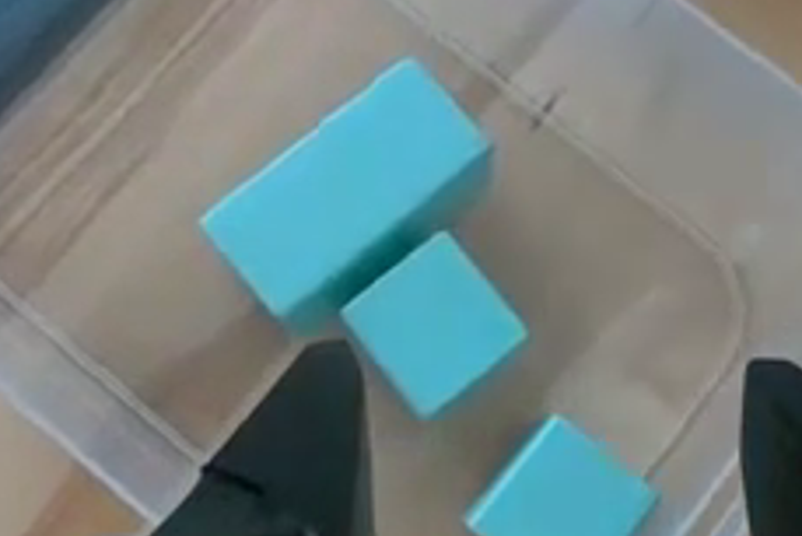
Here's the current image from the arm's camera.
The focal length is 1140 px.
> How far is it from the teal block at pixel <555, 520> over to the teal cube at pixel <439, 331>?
0.046m.
